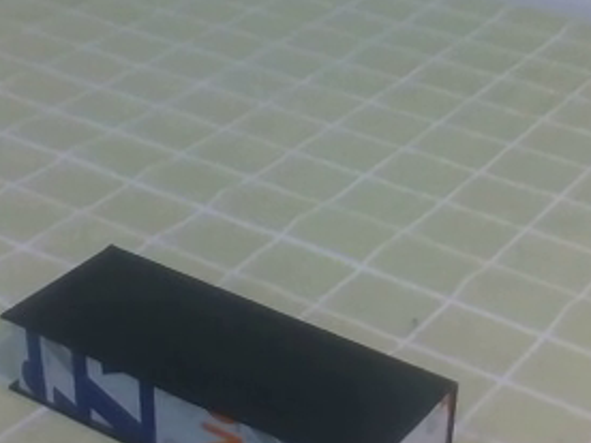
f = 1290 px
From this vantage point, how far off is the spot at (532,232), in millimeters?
669
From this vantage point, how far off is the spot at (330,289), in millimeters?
617
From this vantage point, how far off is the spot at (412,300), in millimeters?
611
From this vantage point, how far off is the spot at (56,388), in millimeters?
521
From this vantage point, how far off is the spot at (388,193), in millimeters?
699
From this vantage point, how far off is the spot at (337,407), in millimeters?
477
